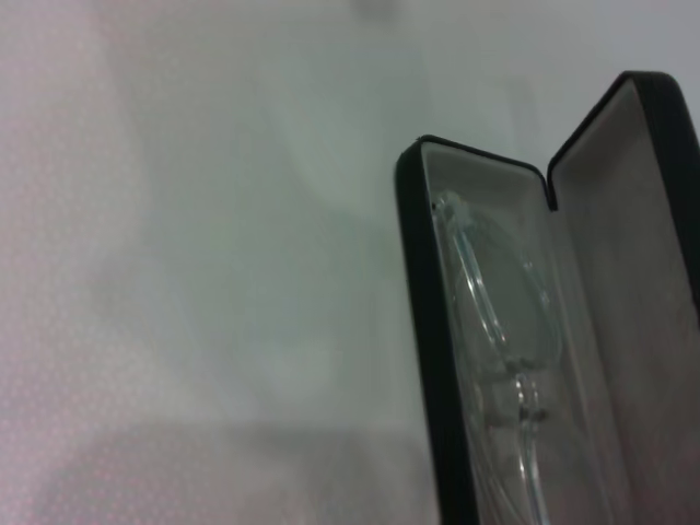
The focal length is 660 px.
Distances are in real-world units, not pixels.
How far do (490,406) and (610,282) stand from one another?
0.204ft

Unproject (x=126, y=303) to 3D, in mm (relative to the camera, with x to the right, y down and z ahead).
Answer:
(-56, 9, 161)

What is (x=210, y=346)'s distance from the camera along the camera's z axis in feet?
0.560

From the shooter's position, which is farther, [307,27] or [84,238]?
[307,27]

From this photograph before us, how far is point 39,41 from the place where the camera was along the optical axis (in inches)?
6.71

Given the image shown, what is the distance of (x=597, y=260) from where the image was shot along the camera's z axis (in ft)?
0.776

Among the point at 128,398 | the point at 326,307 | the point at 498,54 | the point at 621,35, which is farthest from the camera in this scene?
the point at 621,35

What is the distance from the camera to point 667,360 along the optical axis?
203 millimetres

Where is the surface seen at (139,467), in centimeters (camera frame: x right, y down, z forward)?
(-4.9, 4.6, 15.1)

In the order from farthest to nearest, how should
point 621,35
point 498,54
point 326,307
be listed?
point 621,35 → point 498,54 → point 326,307

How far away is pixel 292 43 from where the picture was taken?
223 millimetres

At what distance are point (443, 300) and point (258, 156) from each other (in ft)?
0.237

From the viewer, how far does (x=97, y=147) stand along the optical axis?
0.170m

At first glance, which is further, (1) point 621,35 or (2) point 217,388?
(1) point 621,35

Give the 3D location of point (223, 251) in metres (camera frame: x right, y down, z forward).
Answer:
(-0.037, -0.004, 0.182)

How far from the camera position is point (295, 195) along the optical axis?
203 mm

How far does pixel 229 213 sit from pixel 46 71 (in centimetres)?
5.7

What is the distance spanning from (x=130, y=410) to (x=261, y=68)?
11.4 centimetres

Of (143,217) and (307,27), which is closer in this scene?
(143,217)

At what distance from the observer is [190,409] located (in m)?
0.163

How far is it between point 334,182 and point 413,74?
2.74 inches

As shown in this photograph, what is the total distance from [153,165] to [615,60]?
282 mm

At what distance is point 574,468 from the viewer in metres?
0.220
